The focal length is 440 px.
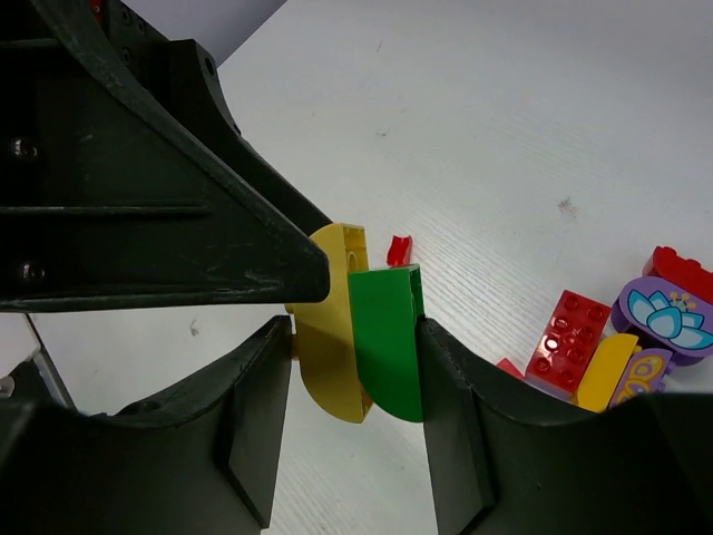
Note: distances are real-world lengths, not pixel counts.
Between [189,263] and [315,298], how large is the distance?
33 millimetres

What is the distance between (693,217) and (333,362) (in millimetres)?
331

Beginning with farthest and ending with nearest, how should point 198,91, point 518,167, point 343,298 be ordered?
point 518,167, point 198,91, point 343,298

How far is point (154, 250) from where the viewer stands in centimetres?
11.0

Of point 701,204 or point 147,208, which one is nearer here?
point 147,208

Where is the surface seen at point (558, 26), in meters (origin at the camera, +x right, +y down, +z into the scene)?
(0.210, -0.244, 0.442)

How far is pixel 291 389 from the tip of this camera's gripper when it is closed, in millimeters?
241

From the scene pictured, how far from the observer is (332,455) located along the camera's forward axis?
33.7 centimetres

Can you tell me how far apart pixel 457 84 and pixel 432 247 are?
0.619ft

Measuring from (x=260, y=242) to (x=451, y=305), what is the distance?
0.270 m

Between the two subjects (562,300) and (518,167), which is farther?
(518,167)

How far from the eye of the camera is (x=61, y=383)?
0.451 metres

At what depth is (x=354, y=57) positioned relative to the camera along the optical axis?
51.5cm

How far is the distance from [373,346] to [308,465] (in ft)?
0.809

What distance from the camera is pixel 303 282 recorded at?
0.366 feet

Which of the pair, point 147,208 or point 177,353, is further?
point 177,353

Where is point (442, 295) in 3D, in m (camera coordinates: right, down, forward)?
(0.074, 0.025, 0.362)

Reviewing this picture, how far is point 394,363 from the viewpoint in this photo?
13.3 cm

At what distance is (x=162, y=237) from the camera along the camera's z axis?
11.0cm

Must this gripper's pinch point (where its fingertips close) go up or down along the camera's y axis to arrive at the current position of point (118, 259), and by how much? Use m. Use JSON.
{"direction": "up", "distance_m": 0.022}

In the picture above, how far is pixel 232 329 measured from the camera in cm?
41.3

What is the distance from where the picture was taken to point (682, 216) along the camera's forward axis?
0.330m

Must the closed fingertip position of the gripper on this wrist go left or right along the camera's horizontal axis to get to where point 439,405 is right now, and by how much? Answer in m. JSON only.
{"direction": "right", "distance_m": 0.021}

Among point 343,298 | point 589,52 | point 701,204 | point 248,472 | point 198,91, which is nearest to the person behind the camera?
point 248,472

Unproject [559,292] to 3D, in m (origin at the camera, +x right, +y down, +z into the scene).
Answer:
(0.159, 0.021, 0.335)

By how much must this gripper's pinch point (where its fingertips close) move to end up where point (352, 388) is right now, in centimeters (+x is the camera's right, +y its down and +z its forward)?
(0.0, 1.8, -1.1)

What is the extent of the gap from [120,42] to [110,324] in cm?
38.8
